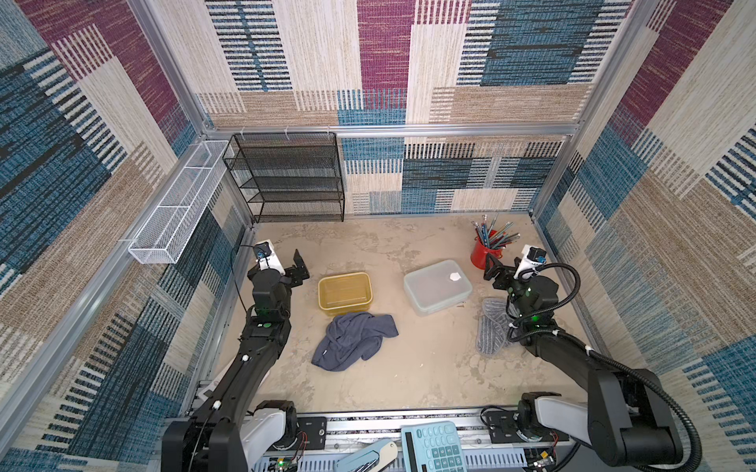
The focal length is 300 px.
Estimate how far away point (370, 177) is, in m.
1.134
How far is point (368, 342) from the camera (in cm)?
87.5
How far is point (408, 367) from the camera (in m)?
0.854
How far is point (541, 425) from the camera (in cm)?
64.6
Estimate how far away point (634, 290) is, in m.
0.787
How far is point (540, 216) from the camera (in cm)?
124.6
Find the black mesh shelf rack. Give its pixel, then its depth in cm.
(278, 176), 111.3 cm
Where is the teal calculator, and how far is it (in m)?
(424, 444), 0.715 m
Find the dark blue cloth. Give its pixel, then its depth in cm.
(347, 338), 86.1 cm
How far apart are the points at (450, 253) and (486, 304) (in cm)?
25.0
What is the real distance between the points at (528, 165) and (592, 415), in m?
0.873
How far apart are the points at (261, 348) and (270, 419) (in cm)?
16.3
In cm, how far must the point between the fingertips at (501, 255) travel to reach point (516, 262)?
4.9
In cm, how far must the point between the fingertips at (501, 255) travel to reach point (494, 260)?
8.4
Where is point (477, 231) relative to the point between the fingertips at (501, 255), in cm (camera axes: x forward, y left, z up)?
12.9, 3.0, 7.7
